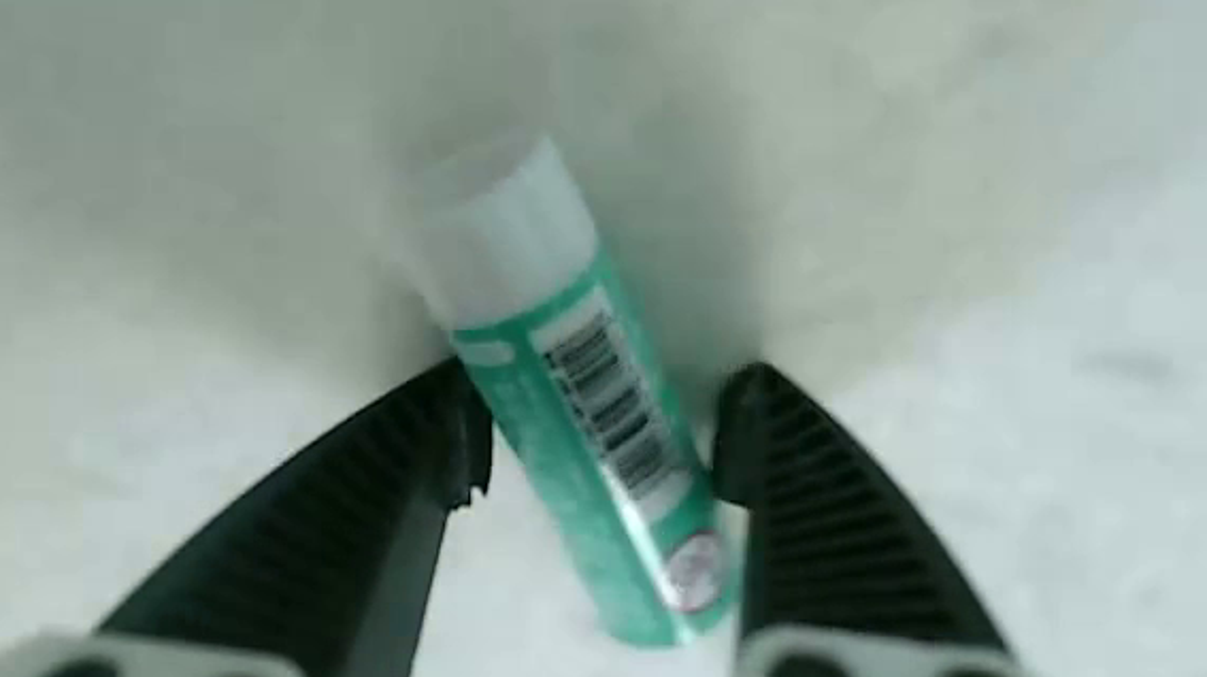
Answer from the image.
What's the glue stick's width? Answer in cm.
2.3 centimeters
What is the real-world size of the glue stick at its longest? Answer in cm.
7.7 centimeters
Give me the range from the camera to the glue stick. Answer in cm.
12.3 centimeters
